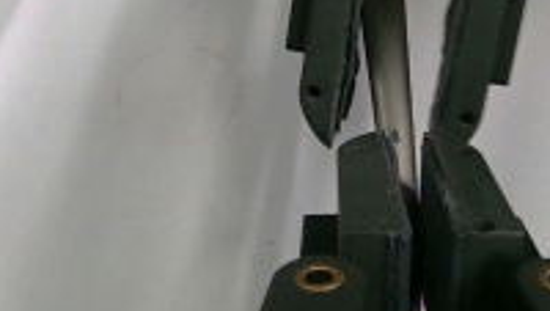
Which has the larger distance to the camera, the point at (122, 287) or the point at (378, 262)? The point at (122, 287).
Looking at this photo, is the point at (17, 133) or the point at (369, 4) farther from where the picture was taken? The point at (17, 133).
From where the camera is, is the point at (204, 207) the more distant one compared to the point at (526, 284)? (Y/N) Y.
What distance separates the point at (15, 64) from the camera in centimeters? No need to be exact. About 21 cm.
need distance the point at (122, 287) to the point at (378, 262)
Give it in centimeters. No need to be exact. About 11 cm.
